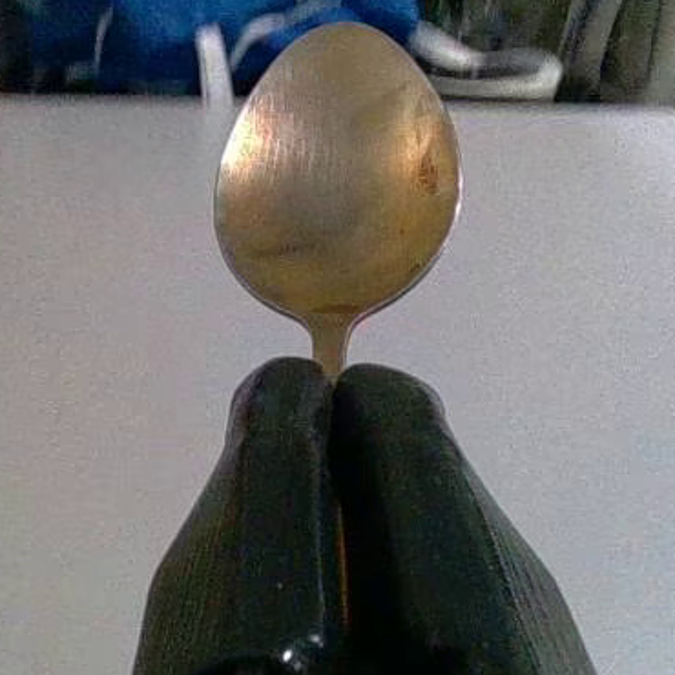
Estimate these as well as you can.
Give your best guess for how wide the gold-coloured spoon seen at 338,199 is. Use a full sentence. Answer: Edge to edge, the gold-coloured spoon seen at 338,199 spans 46 millimetres.
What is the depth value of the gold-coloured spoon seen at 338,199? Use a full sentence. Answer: Relative to the camera, the gold-coloured spoon seen at 338,199 sits at a depth of 131 millimetres.
